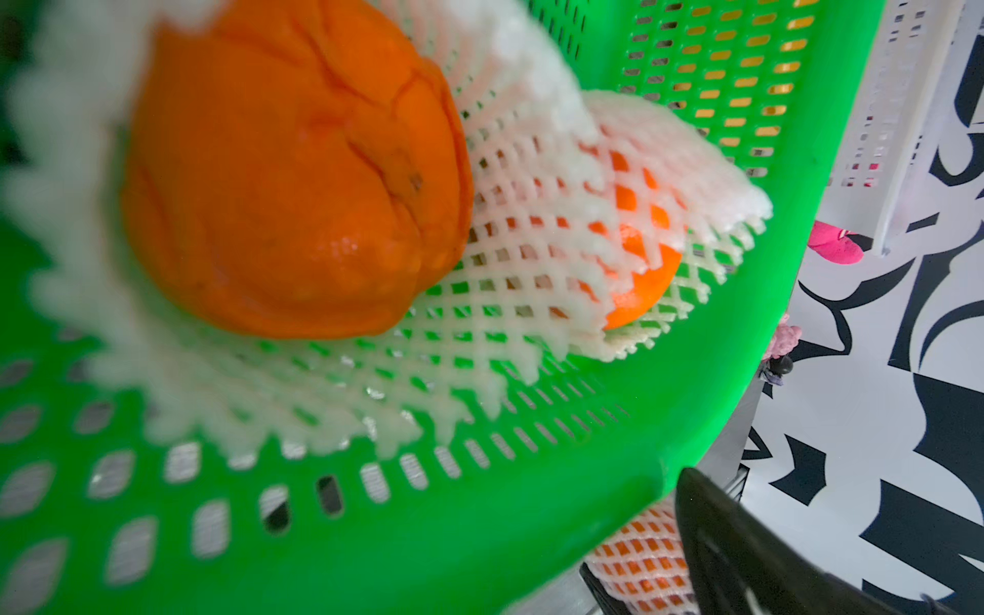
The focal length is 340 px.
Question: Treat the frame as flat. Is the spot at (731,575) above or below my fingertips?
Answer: In the frame, the spot at (731,575) is below the fingertips.

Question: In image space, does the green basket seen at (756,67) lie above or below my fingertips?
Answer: The green basket seen at (756,67) appears above the fingertips in the frame.

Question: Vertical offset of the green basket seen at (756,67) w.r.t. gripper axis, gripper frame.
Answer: Jog 10.2 cm up.

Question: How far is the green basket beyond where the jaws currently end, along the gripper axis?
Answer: Looks like 9.4 cm.

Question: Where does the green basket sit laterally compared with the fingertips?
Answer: Best guess: 9.9 cm right.

